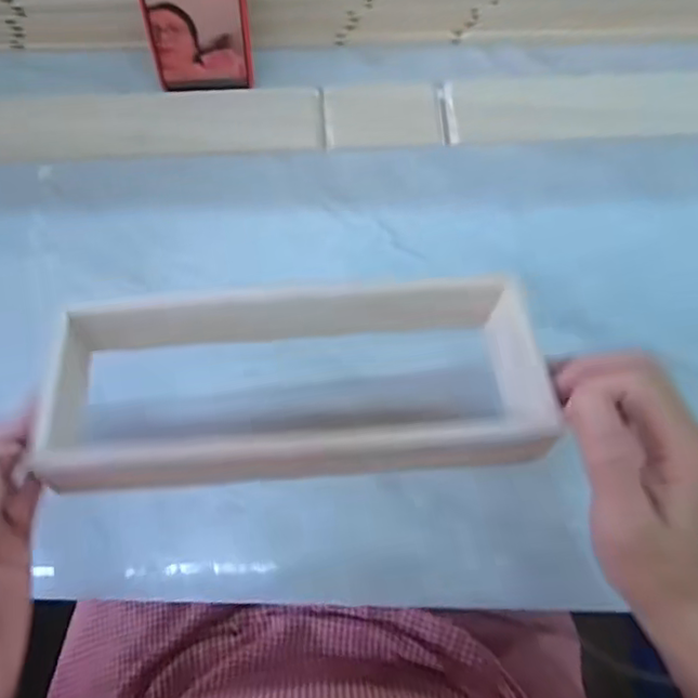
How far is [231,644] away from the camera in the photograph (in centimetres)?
49.1

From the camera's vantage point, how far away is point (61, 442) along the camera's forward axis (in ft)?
1.177

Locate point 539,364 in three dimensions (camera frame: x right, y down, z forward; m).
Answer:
(0.106, 0.006, 0.376)

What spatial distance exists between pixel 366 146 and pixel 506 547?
30.5cm

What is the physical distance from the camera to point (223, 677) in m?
0.471

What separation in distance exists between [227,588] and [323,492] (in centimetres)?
8.7

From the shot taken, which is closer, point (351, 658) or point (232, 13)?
point (232, 13)

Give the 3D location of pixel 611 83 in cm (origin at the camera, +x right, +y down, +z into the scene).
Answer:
(22.0, -22.6, 52.9)

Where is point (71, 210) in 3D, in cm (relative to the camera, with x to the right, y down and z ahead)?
(-22.3, -11.1, 47.4)

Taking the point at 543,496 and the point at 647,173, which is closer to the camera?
the point at 543,496

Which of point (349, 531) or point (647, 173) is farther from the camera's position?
point (647, 173)

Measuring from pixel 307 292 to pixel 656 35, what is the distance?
36.1 centimetres

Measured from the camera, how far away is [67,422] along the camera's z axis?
0.369 metres

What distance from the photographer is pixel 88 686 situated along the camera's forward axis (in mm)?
491

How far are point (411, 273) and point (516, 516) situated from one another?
0.179 metres

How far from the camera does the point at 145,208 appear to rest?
0.484 metres

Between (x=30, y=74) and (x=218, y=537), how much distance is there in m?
0.403

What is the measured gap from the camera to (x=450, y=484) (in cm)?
46.0

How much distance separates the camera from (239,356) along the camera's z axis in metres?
0.474

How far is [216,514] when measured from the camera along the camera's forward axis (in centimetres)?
44.3

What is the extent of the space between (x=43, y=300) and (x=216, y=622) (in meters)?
0.278
